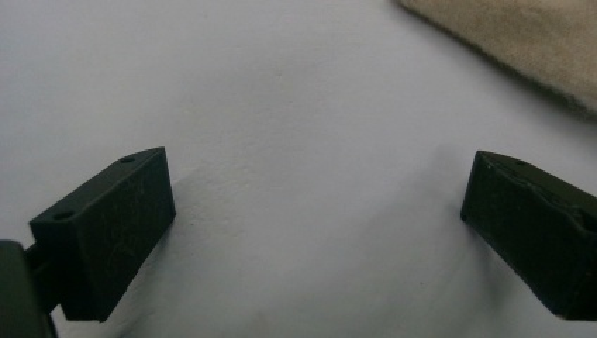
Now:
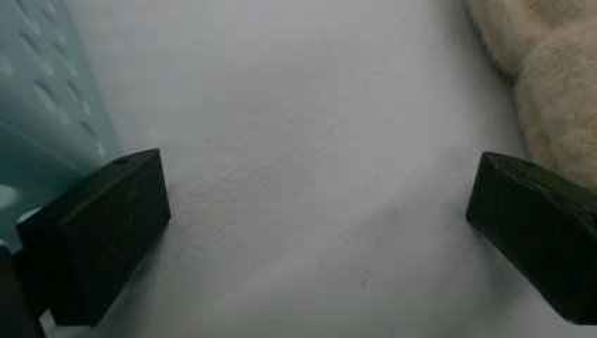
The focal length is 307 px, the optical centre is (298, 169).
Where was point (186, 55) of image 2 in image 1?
[31, 145]
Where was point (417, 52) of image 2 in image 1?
[296, 110]
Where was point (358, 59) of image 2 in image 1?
[229, 127]
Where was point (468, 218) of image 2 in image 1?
on the gripper
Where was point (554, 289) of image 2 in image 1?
on the gripper
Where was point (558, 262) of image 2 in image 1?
on the gripper
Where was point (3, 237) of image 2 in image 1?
on the gripper
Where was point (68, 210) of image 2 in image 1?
on the gripper
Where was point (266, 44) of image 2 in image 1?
[126, 120]
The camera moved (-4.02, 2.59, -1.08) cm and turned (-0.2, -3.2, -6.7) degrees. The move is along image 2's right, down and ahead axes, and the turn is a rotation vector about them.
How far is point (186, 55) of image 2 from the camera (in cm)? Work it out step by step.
Match in image 1: (31, 145)
Lens distortion: small
Without the rotation = (31, 145) rotated by (0.2, 3.2, 6.7) degrees = (64, 116)
Disparity in x = 64 - 186 = -122 px
Pixels from centre = 64 - 298 = -234 px
Depth = (focal length * move right - pixels from centre * move ahead) / disparity = (307 * (-4.02) - (-234) * (-1.08)) / (-122) = (-1234.14 - 252.72) / (-122) = -1486.86 / (-122) = 12.2 cm
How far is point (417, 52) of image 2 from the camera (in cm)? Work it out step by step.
Match in image 1: (296, 110)
Lens distortion: small
Without the rotation = (296, 110) rotated by (0.2, 3.2, 6.7) degrees = (320, 110)
Disparity in x = 320 - 417 = -97 px
Pixels from centre = 320 - 298 = 22 px
Depth = (focal length * move right - pixels from centre * move ahead) / disparity = (307 * (-4.02) - 22 * (-1.08)) / (-97) = (-1234.14 - (-23.76)) / (-97) = -1210.38 / (-97) = 12.5 cm
